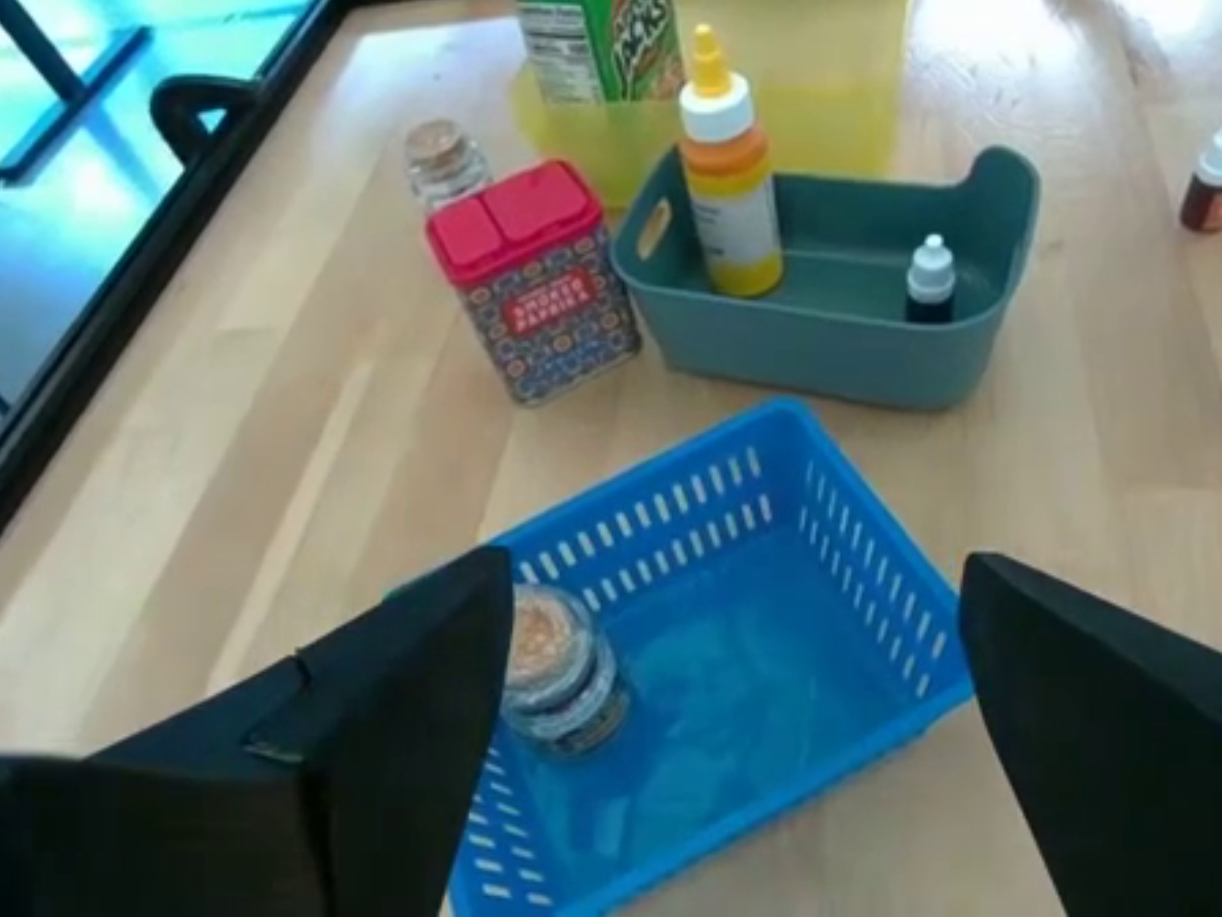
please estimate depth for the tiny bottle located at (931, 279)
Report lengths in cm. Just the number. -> 33.9
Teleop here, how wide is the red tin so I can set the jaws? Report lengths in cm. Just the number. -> 6.0
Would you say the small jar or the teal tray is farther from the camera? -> teal tray
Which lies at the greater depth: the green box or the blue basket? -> green box
